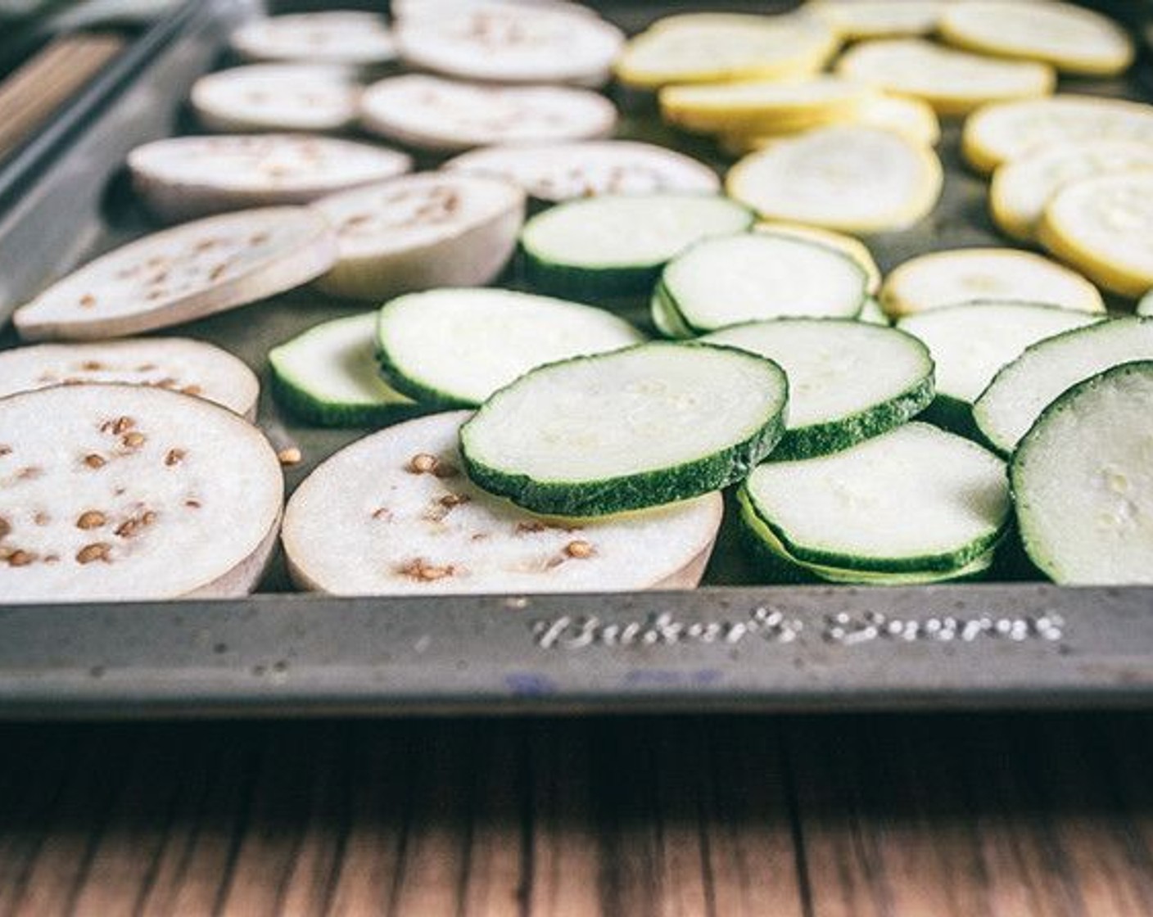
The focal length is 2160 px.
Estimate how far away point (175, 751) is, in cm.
34.4
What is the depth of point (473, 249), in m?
0.49
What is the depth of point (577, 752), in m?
0.34
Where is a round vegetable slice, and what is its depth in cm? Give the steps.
Position in the image: (471, 530)
Endpoints: (287, 508), (706, 553)
Size in the image = sqrt((706 - 287)^2 + (553 - 508)^2) = 421 px
Actual size ≈ 7.2 cm
Depth = focal length * actual size / size in the image = 2160 * 7.2 / 421 = 36.9 cm
